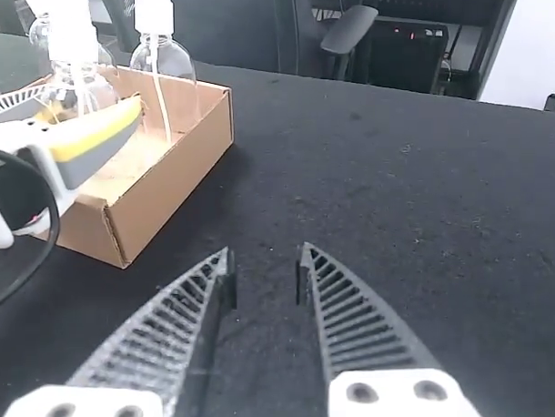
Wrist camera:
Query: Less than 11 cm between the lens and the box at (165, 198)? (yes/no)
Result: No
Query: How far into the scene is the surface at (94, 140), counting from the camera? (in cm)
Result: Somewhere near 19.6 cm.
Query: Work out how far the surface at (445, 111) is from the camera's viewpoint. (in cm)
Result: I'd say 37.4 cm.
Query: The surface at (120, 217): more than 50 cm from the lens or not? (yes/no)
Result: No
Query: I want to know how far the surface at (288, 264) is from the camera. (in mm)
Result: Roughly 248 mm.
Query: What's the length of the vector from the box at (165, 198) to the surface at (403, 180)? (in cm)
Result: Roughly 17.1 cm.
